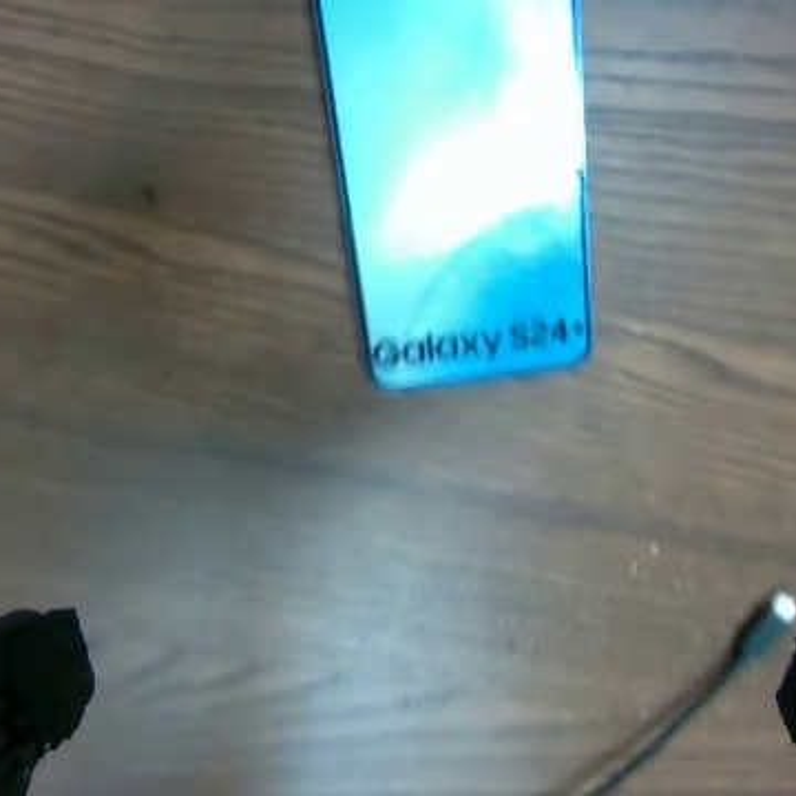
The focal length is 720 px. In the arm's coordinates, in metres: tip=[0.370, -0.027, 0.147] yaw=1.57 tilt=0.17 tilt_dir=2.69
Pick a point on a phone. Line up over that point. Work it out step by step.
Phone: at (463, 202)
Spot straight below the gripper: (373, 365)
Error right in the image ~ 0.028 m
Error up in the image ~ 0.053 m
Image right, in the arm's axes = (cos(yaw), sin(yaw)) = (cos(1.57), sin(1.57)) = (0.001, 1.000)
Image up, in the arm's axes = (-sin(yaw), cos(yaw)) = (-1.000, 0.001)
Move = error right * image right + error up * image up = 0.028 * (0.001, 1.000) + 0.053 * (-1.000, 0.001) = (-0.053, 0.028) m
New position = tip + move = (0.370, -0.027) + (-0.053, 0.028) = (0.317, 0.001) m
Length of the move = sqrt((-0.053)**2 + 0.028**2) = 0.060 m
Lined up already (within 0.02 m)? 0.060 >= 0.02, so no
